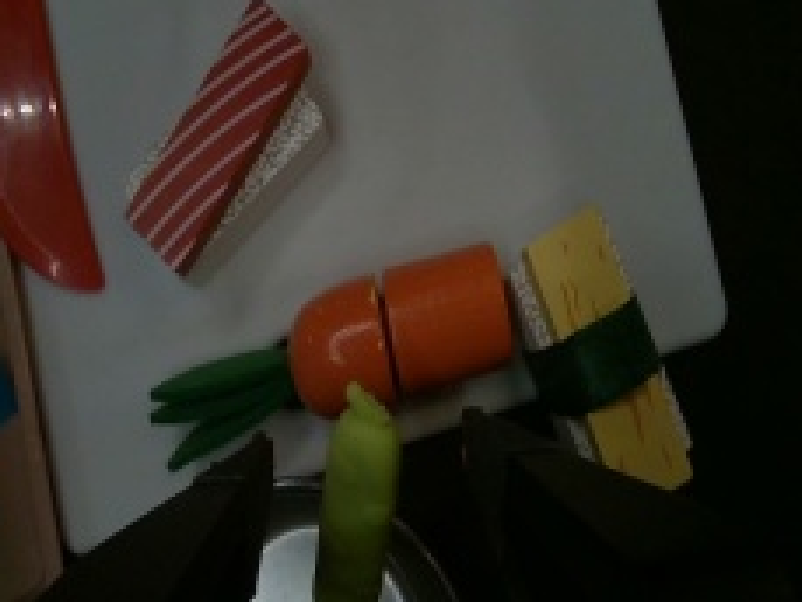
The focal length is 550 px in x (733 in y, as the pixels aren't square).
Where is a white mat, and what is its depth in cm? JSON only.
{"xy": [523, 68], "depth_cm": 22.6}
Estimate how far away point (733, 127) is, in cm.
22.3
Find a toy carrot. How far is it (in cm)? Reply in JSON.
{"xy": [439, 316], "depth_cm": 18.9}
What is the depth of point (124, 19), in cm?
23.4
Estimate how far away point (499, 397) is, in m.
0.220
